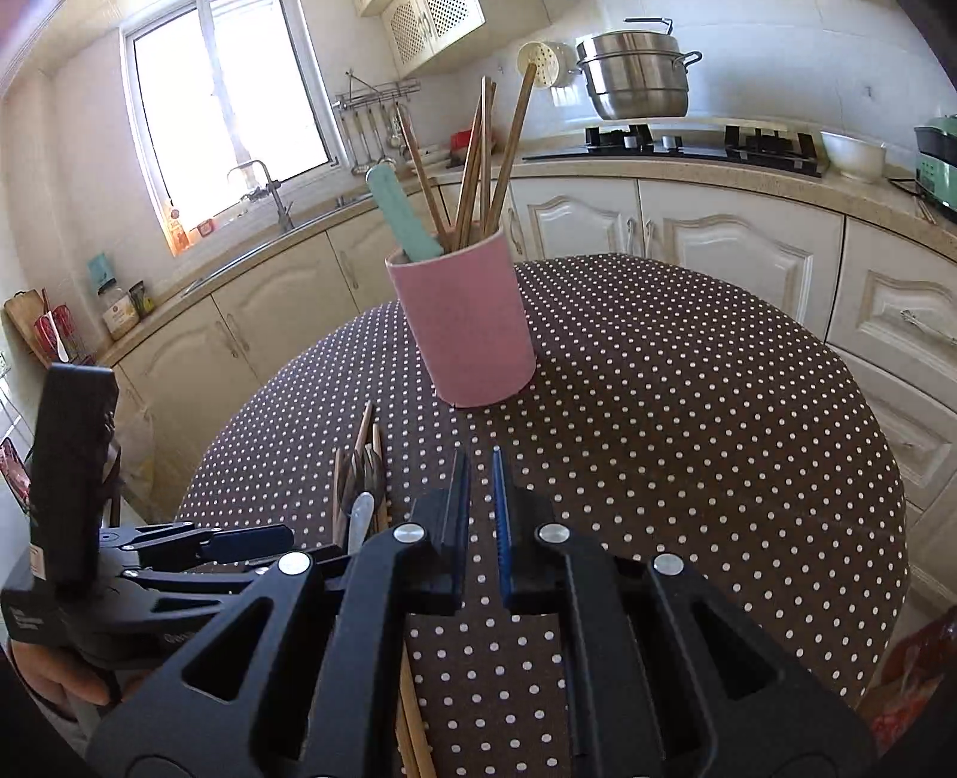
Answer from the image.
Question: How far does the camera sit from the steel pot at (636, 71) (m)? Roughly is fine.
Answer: That's 0.60 m.

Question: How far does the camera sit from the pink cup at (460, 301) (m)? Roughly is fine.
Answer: That's 0.21 m.

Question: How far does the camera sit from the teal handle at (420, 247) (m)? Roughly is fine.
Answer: That's 0.25 m.

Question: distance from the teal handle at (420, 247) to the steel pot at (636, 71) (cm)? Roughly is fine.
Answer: It comes to 82 cm.

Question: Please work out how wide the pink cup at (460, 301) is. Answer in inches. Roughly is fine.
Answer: Probably around 3 in.

